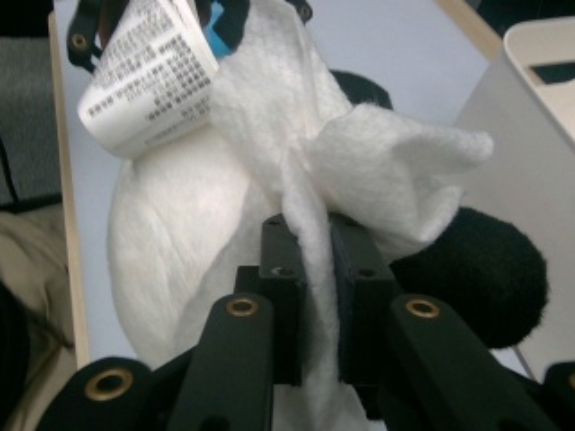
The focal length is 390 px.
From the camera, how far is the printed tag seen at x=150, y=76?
14.1 centimeters
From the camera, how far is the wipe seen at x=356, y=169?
9.0 centimeters
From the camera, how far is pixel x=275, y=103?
9.9 centimeters
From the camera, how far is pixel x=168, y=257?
12.0 centimeters
